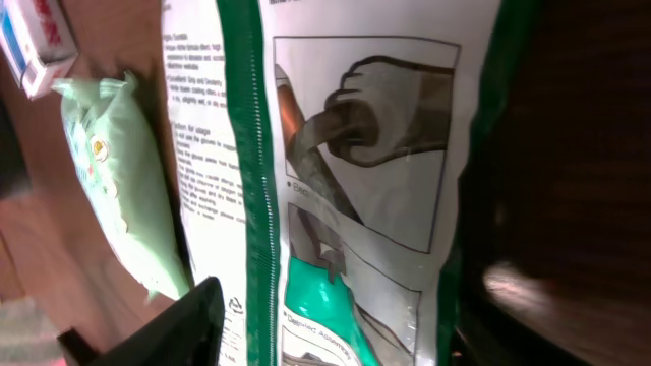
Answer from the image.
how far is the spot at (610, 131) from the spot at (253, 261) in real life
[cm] ~12.1 cm
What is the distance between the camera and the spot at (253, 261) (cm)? ~13.8 cm
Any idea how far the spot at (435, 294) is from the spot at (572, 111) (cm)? ~5.4 cm
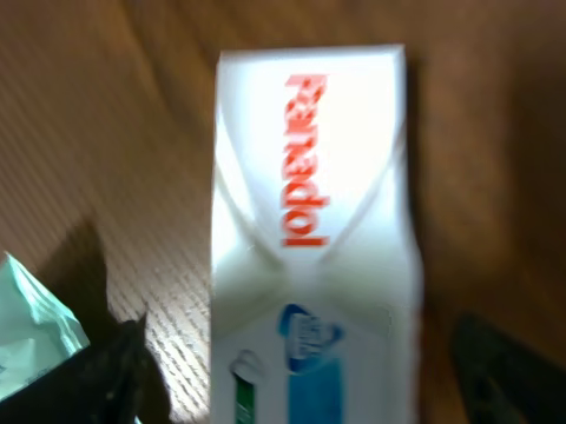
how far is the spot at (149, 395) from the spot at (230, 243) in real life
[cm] ~6.5 cm
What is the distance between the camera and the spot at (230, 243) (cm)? ~10.6 cm
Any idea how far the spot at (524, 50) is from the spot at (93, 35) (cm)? ~15.0 cm
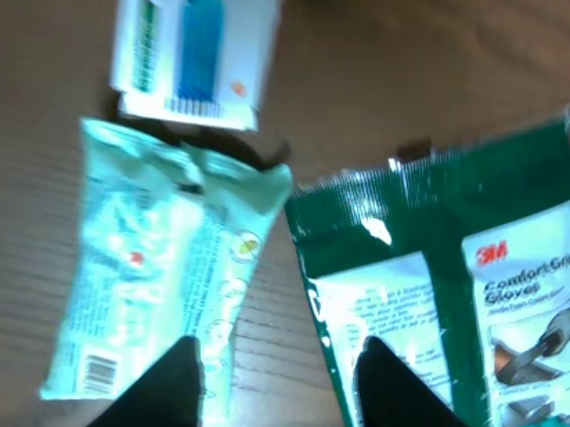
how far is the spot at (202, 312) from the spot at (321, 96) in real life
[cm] ~10.3 cm
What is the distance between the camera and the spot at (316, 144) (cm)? ~19.7 cm
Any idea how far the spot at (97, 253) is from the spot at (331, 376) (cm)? ~12.7 cm
